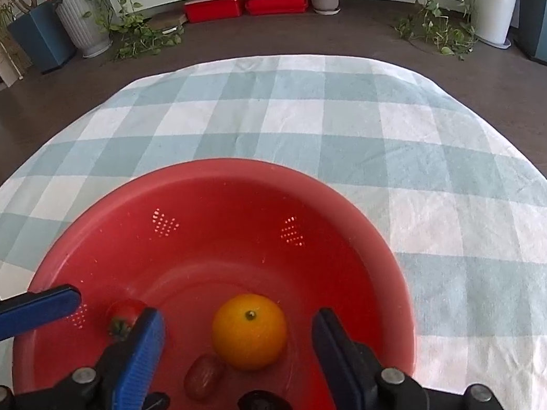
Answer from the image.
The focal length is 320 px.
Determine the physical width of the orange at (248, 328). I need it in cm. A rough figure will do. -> 4 cm
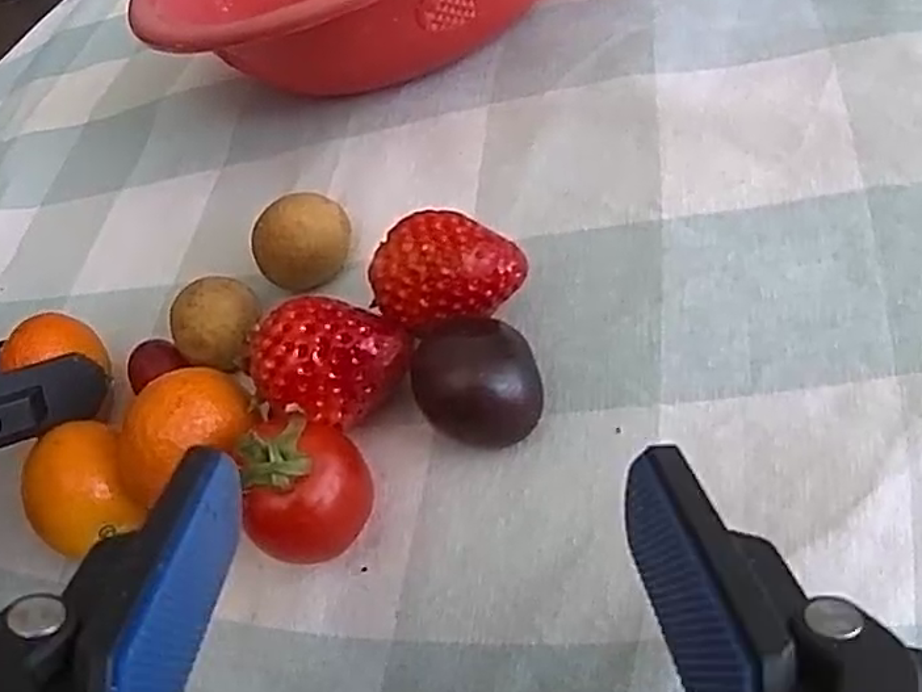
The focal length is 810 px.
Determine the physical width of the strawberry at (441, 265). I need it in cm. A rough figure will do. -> 3 cm
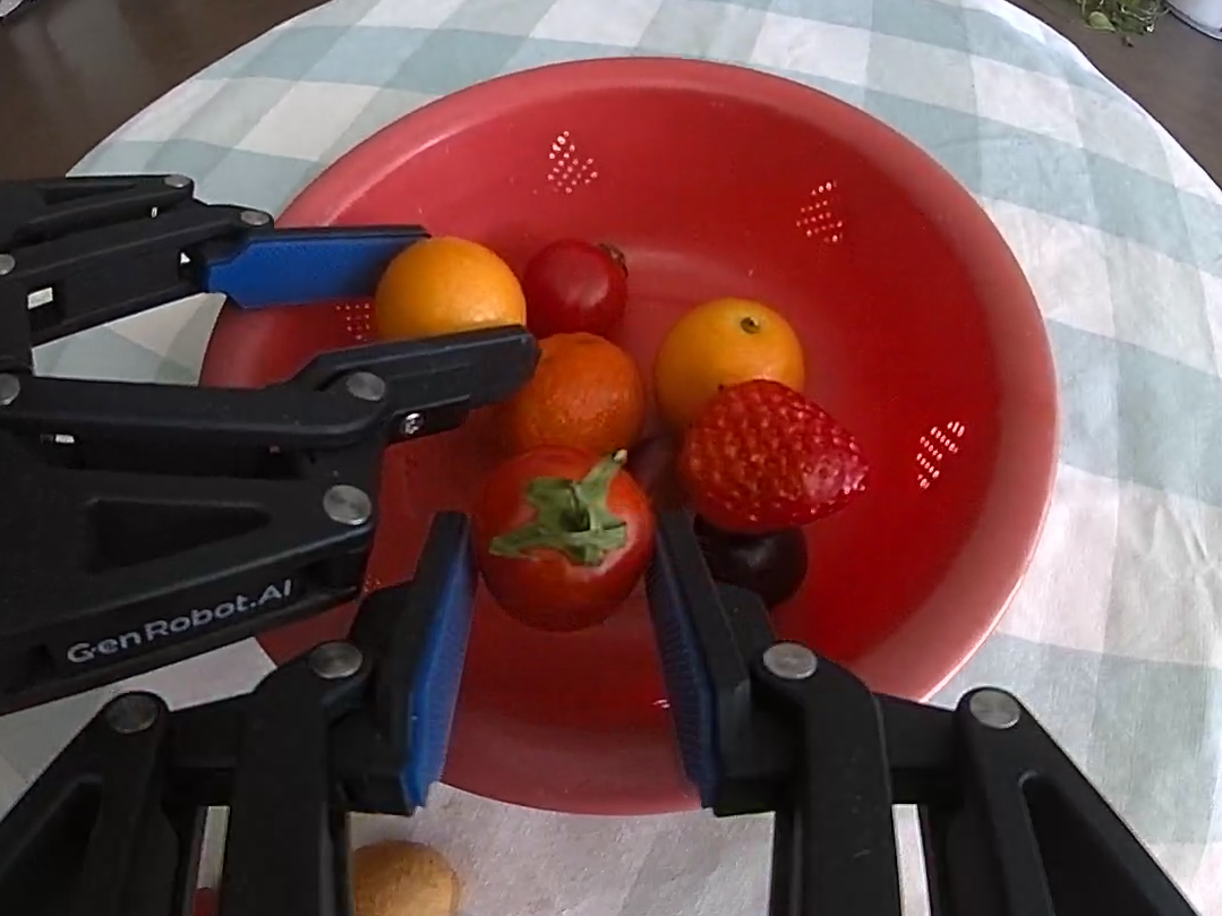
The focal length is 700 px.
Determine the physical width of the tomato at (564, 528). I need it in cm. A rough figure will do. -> 3 cm
